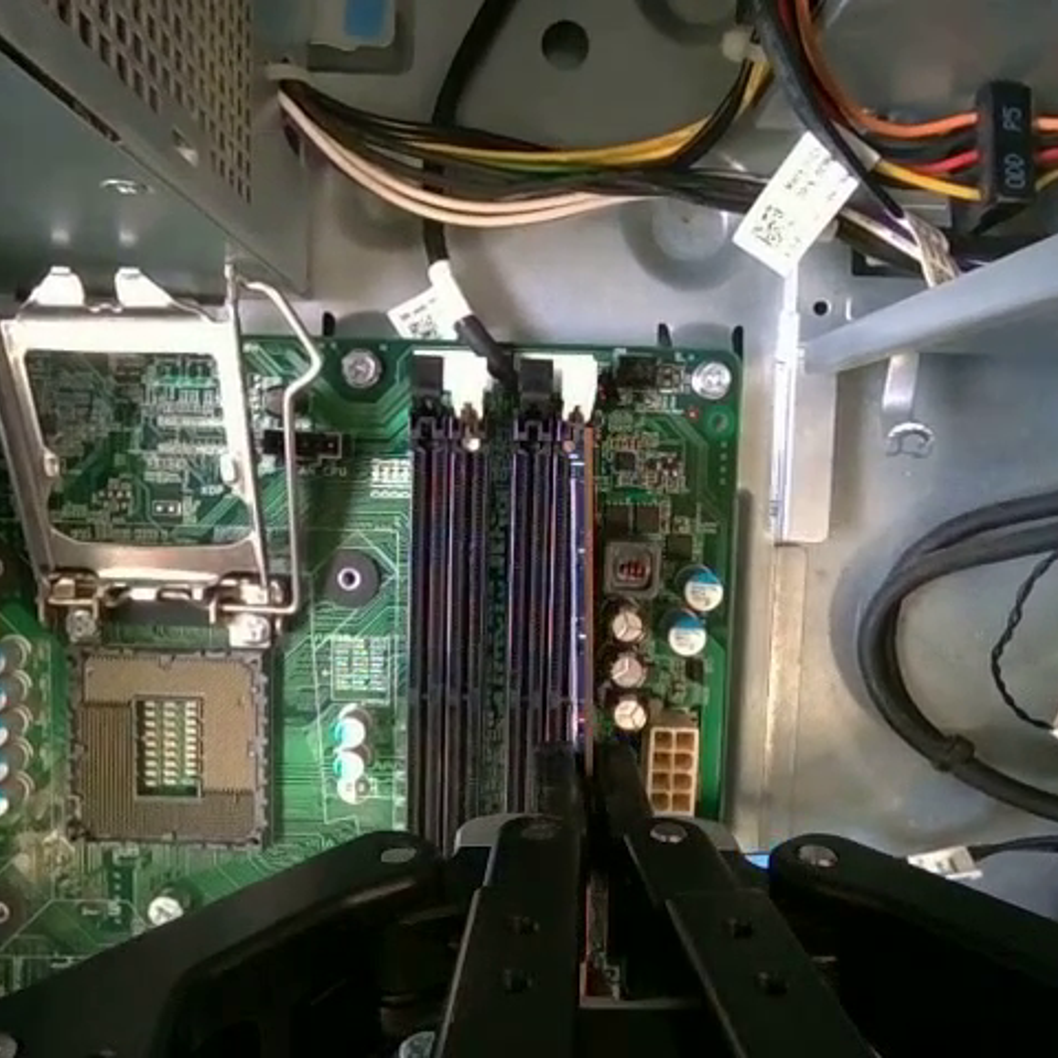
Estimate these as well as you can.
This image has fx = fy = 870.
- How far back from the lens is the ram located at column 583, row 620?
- About 0.172 m.
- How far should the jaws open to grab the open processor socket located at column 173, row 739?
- About 0.040 m.
